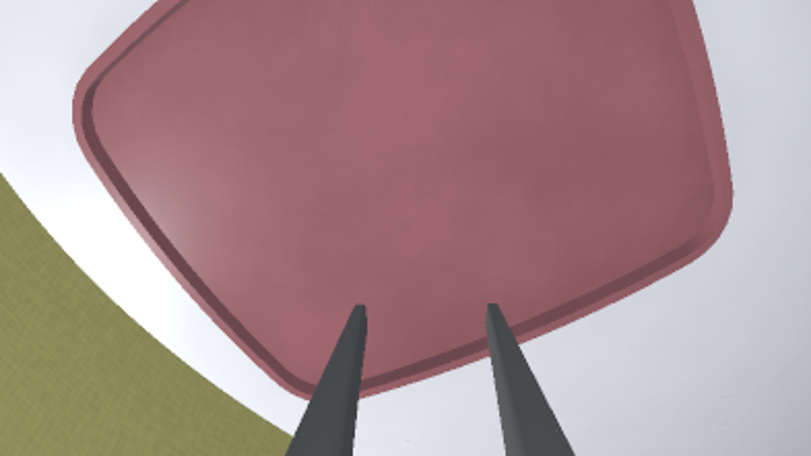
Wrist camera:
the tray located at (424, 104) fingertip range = 0.077 m.
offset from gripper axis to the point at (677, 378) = 0.170 m to the right; 0.125 m down.
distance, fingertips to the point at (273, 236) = 0.079 m.
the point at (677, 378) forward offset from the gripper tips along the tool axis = 0.046 m.
